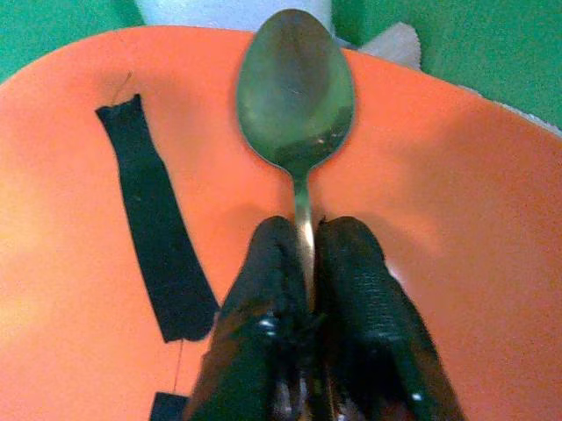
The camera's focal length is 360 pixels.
**Question:** Tell me how far into the scene the spoon near <296, 97> sits, measured from the camera. Measure in centimetres. Format: JSON
**Answer:** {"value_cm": 11.3}

**Question:** If I'm looking through this camera, how far away is the point at <421, 105> (centimetres)? Format: JSON
**Answer:** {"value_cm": 10.7}

**Question:** From this vantage point, how far off is the point at <302, 148> (centimetres)? Format: JSON
**Answer:** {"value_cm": 11.2}

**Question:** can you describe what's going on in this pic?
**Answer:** a dark two-fingered gripper is at the handle of a shiny metal spoon over an orange surface with a rounded edge. there are black strips stuck on the left side, and green shows in the background along with something whitish at the top.

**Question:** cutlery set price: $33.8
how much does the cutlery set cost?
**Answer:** $33.8

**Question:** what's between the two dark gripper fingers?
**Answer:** the handle of a metal spoon is between them.

**Question:** Give me the range from the camera to the point at <423, 288>. Measure in centimetres. Format: JSON
**Answer:** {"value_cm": 9.3}

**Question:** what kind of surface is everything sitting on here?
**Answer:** it's a smooth orange surface with a curved edge.

